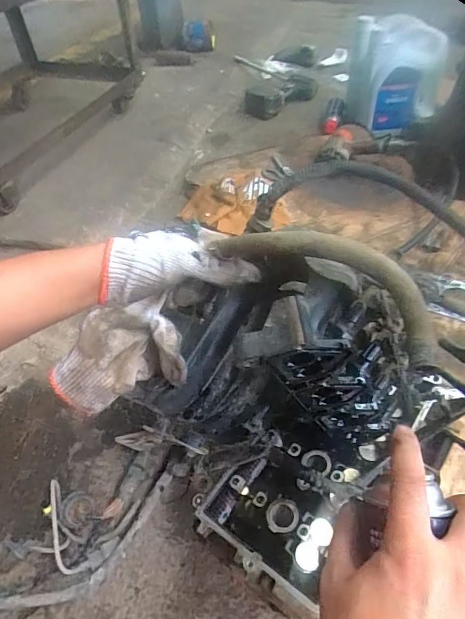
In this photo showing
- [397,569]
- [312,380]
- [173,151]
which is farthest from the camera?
[173,151]

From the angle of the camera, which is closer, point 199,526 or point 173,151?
point 199,526

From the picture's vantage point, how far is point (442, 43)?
111.8cm

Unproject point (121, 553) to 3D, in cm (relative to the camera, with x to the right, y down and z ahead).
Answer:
(-14.1, 31.0, 54.3)

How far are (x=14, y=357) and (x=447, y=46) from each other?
4.185 ft

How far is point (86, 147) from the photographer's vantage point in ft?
4.357

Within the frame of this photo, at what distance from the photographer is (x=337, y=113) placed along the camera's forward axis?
1283mm

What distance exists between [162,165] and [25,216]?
40.5 cm

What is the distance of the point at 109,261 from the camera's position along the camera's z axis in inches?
15.40

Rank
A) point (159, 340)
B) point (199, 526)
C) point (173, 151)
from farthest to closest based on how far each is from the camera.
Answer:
1. point (173, 151)
2. point (199, 526)
3. point (159, 340)

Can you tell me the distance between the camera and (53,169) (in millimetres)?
1221

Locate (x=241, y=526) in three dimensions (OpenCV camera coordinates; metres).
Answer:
(0.010, 0.253, 0.499)

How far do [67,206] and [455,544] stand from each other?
1147 millimetres

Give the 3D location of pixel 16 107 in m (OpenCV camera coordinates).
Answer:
(-0.842, -0.788, 1.662)

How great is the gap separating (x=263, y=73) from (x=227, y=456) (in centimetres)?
159.5

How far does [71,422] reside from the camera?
72.0 centimetres

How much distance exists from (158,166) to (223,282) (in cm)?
97.5

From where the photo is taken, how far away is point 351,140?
114.5cm

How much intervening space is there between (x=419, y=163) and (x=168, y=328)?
96.4cm

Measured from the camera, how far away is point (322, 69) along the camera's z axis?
1712 millimetres

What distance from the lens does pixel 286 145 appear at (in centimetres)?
125.6

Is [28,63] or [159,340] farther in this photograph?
[28,63]

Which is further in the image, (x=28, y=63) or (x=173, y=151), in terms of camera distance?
(x=28, y=63)
